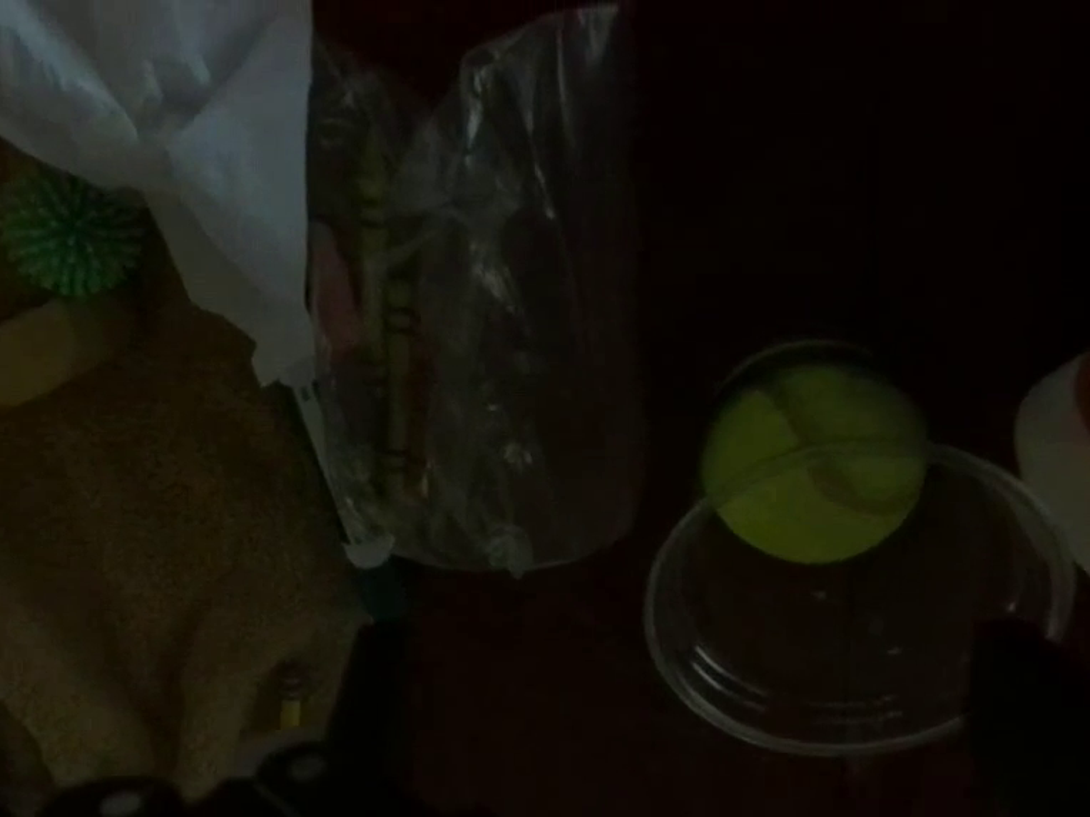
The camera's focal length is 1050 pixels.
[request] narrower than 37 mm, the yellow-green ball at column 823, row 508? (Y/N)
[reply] N
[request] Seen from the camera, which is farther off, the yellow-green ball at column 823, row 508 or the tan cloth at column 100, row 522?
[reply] the tan cloth
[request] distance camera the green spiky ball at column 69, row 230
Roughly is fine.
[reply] 290 mm
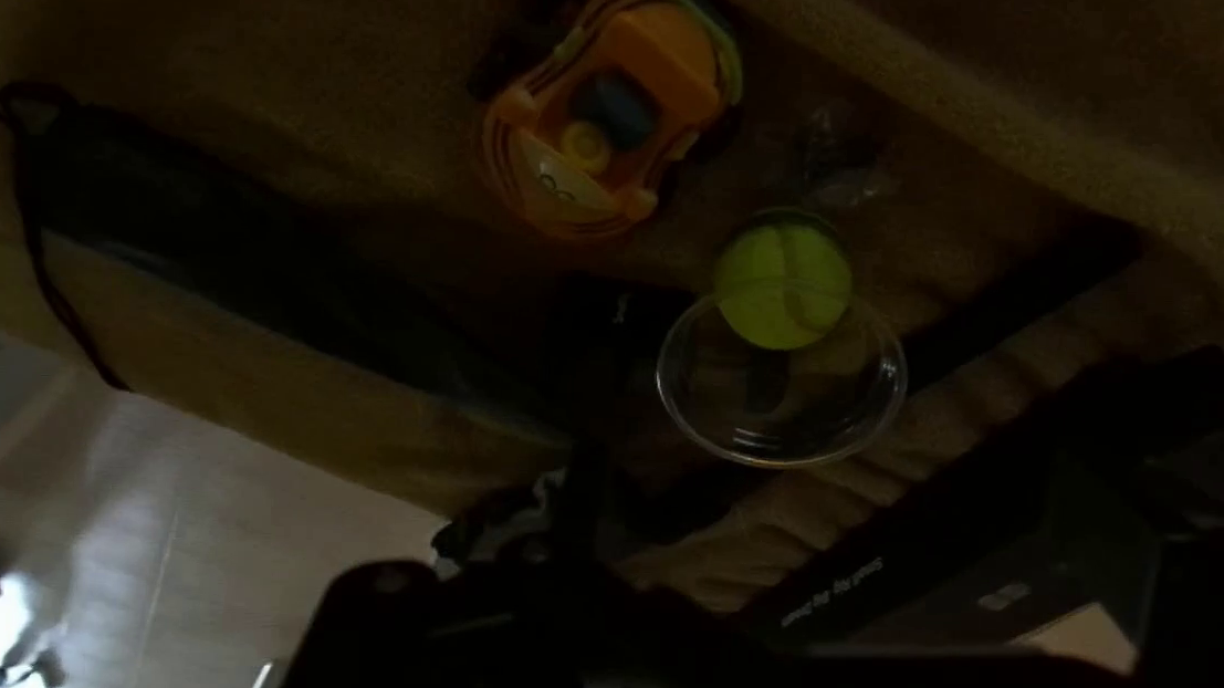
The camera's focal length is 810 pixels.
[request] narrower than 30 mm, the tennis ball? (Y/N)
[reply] N
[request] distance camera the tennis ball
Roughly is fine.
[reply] 349 mm
